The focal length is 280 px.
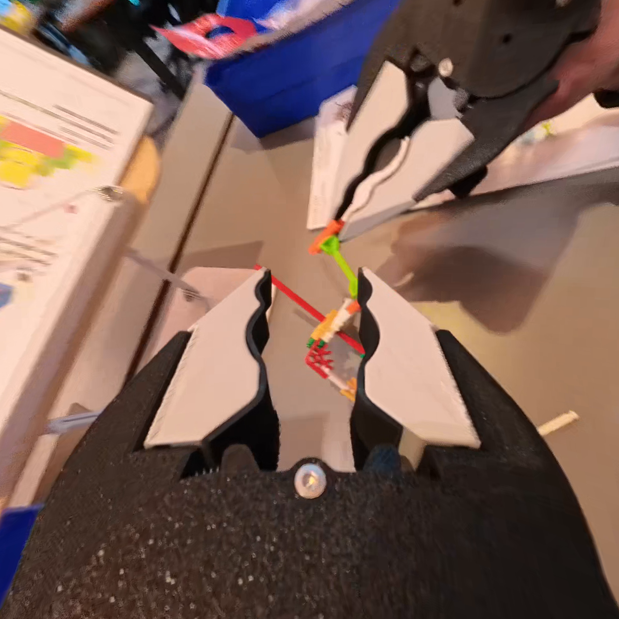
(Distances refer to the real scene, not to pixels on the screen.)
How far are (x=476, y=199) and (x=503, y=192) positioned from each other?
0.022 m

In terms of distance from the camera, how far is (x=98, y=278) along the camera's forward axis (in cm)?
20.1

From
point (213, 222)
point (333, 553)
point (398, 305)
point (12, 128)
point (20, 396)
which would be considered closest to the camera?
point (333, 553)

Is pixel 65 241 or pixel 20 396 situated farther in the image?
pixel 65 241

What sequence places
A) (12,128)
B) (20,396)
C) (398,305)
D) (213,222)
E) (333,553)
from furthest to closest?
(213,222) > (12,128) > (20,396) > (398,305) > (333,553)

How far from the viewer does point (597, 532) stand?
171 millimetres

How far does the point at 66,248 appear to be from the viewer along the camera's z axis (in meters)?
0.199

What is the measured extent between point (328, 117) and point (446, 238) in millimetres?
236

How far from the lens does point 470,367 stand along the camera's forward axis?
0.078 metres

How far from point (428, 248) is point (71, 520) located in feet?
0.923

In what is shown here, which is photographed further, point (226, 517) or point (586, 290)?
point (586, 290)

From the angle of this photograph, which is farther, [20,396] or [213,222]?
[213,222]

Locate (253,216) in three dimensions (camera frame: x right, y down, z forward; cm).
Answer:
(-7.6, -12.8, 38.5)

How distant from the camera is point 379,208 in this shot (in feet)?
0.575

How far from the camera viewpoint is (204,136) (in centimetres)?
50.5

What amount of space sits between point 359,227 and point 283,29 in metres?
0.256

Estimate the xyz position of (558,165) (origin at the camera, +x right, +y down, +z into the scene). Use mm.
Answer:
(214, -123, 231)

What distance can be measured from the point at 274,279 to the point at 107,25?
2.569 meters

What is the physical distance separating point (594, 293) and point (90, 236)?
13.96 inches

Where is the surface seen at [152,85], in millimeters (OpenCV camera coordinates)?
(-1532, -2198, 2725)

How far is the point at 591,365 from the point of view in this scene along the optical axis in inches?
7.56

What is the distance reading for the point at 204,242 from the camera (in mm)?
415

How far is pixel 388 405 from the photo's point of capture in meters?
0.069
